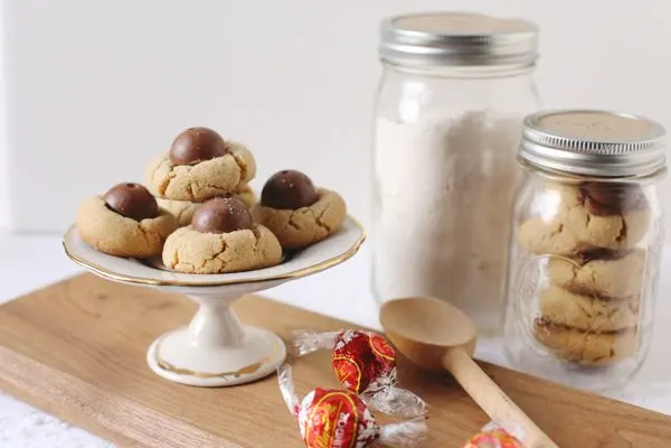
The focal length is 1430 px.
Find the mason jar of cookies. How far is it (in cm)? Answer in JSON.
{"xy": [585, 246], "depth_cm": 71.7}
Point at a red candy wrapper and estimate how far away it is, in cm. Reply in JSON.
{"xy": [364, 367], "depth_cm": 69.5}
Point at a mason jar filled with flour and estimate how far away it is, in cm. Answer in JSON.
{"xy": [449, 156], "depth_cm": 78.0}
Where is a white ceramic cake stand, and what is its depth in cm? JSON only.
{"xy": [215, 316], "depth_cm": 73.0}
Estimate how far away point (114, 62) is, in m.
0.945
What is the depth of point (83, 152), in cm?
97.6
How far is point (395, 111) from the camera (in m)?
0.805
